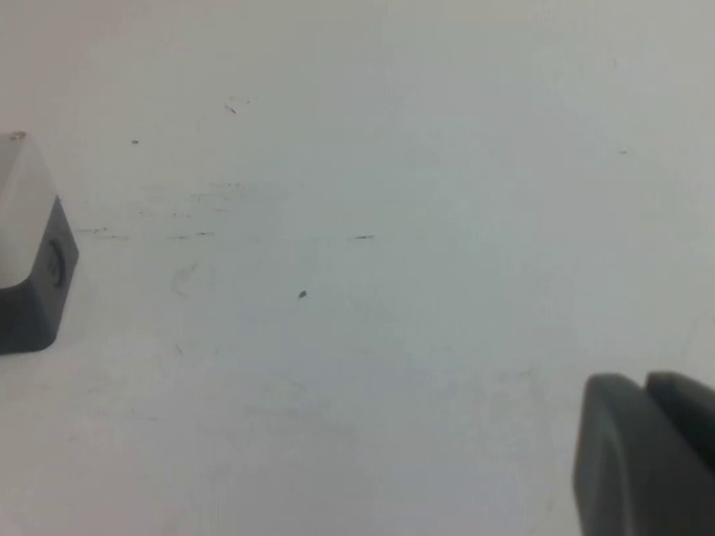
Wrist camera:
Distance of the point at (x=623, y=133) from the lens?
Roughly 425 mm.

I wonder if the point at (x=289, y=401) is further away from the camera than the point at (x=291, y=165). Yes or no?
No

The point at (x=486, y=131) and the point at (x=573, y=98): distance?
roughly 59 mm

Please tell me the depth of the point at (x=348, y=233) as seen from the camera.
Its depth is about 378 mm.

Please report the distance between the lens and the point at (x=573, y=98).
It's roughly 458 mm from the lens.

